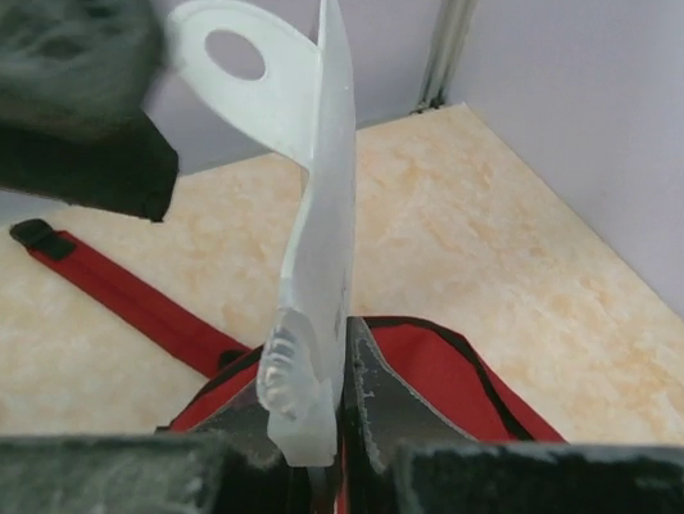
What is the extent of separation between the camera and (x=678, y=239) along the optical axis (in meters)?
0.571

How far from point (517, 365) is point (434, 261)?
14.0cm

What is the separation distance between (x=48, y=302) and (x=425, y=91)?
57.3 centimetres

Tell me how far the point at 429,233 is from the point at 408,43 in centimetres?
28.2

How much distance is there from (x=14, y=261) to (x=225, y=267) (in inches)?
7.93

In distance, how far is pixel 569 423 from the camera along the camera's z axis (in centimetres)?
50.1

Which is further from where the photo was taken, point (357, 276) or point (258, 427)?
point (357, 276)

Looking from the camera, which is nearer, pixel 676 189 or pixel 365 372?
pixel 365 372

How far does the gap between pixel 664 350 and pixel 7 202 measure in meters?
0.711

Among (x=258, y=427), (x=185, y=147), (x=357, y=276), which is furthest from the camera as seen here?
(x=185, y=147)

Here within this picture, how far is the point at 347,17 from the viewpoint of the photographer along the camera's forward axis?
660 mm

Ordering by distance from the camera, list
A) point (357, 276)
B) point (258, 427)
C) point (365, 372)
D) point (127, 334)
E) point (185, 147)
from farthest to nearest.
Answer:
1. point (185, 147)
2. point (357, 276)
3. point (127, 334)
4. point (365, 372)
5. point (258, 427)

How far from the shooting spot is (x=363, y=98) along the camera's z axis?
30.29 inches

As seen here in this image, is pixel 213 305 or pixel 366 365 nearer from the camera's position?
pixel 366 365

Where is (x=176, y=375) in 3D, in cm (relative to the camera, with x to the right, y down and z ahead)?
(-14.4, 10.4, 48.6)

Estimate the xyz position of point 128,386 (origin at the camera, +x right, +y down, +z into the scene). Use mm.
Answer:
(-182, 110, 475)

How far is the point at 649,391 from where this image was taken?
1.743ft

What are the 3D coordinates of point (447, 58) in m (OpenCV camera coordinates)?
(0.147, -0.277, 0.769)

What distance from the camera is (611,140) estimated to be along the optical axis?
603mm

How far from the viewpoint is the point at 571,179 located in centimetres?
66.9

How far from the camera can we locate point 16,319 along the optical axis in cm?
50.1

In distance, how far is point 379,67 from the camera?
74.2cm

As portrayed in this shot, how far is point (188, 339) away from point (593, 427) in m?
0.377
